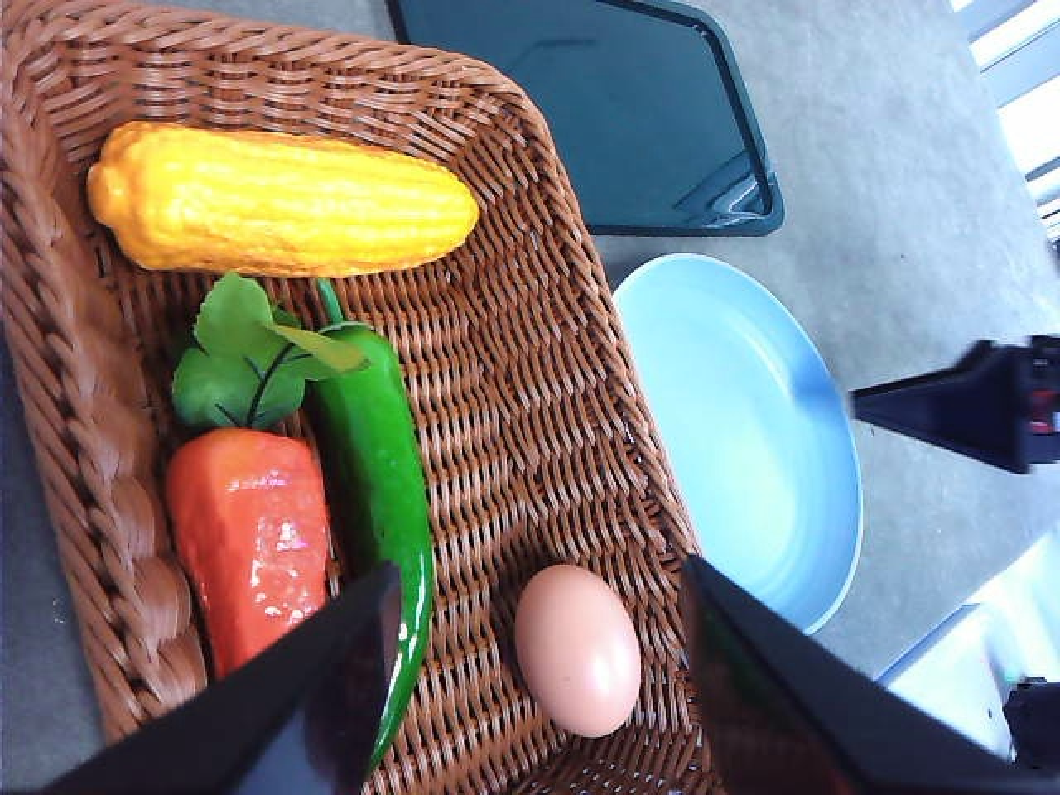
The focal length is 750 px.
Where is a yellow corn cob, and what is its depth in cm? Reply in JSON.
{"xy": [192, 199], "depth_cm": 21.5}
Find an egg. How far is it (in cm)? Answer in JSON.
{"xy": [575, 638], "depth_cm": 26.1}
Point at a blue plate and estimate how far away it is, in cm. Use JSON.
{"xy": [746, 401], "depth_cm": 43.9}
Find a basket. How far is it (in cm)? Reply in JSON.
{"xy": [539, 443], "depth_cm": 30.6}
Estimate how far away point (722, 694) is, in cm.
10.2
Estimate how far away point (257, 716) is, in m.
0.08
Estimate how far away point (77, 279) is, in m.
0.20
